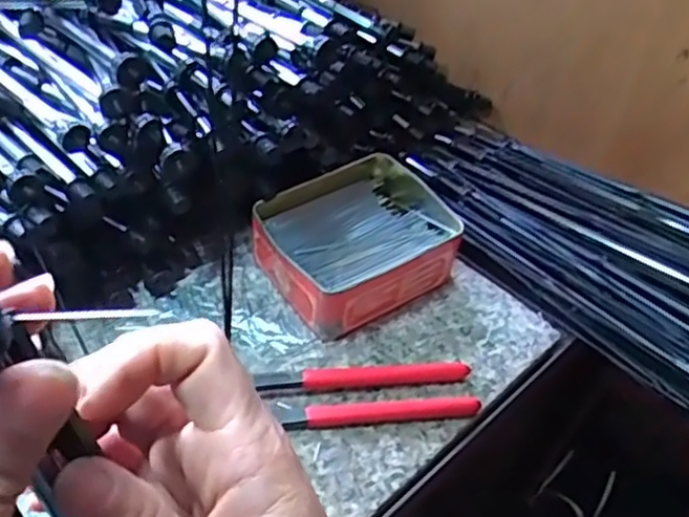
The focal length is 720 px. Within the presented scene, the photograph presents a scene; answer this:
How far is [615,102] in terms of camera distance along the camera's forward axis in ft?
1.93

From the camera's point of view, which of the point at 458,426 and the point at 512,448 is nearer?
the point at 458,426

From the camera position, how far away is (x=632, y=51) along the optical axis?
55.8 cm

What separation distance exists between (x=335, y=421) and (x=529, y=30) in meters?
0.36

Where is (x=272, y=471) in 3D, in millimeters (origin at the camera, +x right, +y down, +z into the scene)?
(-20, 58, 191)

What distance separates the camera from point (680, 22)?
1.718 feet

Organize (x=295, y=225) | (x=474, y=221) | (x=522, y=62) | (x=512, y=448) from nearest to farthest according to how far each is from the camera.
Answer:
(x=295, y=225) → (x=474, y=221) → (x=522, y=62) → (x=512, y=448)

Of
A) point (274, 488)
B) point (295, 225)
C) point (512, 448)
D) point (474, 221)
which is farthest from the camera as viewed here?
point (512, 448)

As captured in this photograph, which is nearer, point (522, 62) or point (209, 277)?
point (209, 277)

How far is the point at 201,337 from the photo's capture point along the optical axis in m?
0.20

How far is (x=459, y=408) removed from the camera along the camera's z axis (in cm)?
44.4

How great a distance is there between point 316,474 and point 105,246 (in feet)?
0.67

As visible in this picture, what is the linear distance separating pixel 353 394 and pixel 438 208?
0.15 meters

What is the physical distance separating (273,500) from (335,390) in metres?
0.27

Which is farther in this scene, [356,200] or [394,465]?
[356,200]

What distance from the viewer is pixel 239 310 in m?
0.49

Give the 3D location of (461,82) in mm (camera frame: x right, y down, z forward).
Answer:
(108, -162, 691)

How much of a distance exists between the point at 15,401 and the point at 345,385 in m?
0.33

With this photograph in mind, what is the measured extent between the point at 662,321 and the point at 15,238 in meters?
0.40

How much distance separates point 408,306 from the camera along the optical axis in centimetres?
50.3

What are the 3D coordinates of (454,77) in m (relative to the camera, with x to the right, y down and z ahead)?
(0.102, -0.168, 0.694)

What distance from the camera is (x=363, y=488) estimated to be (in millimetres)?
408

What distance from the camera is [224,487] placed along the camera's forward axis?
0.19m
